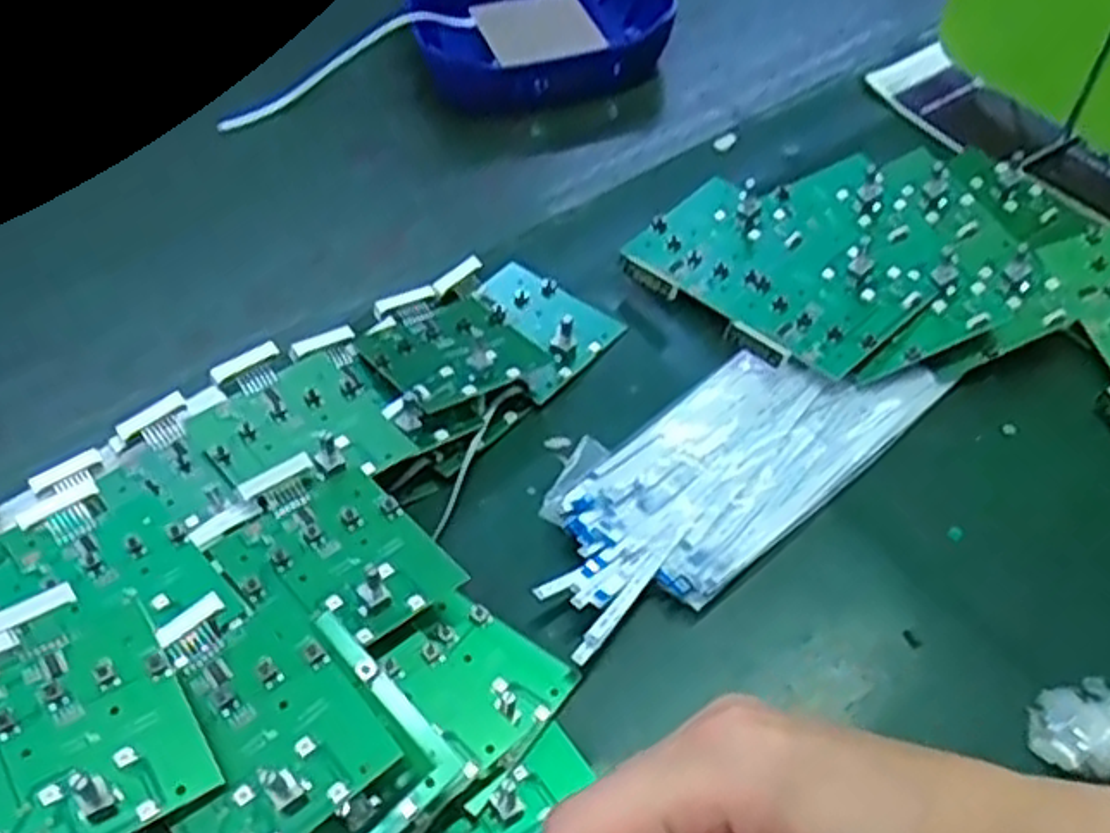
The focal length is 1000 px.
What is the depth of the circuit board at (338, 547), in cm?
41.0
